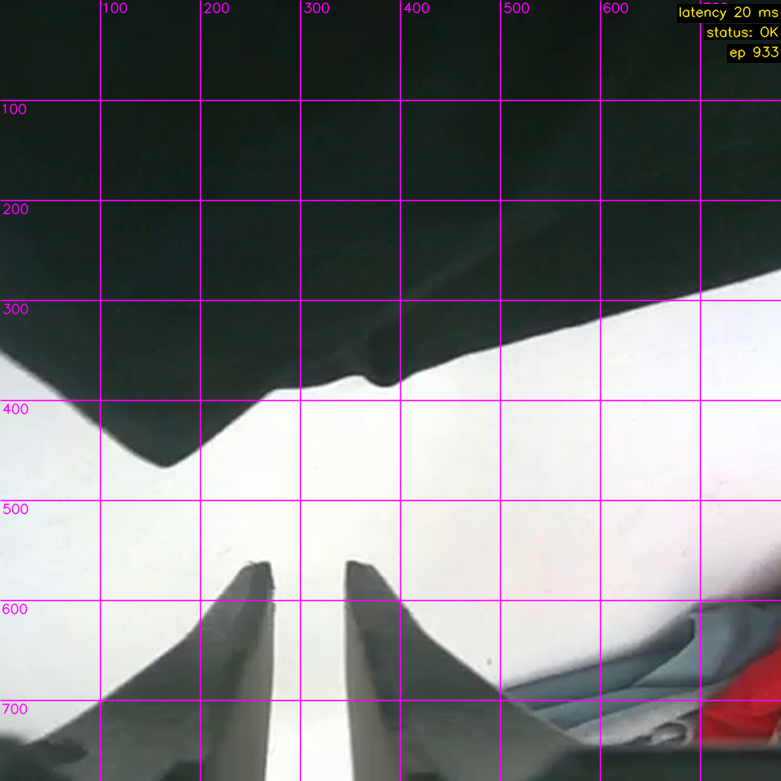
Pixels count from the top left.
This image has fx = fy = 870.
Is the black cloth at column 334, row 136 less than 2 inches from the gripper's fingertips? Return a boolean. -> False
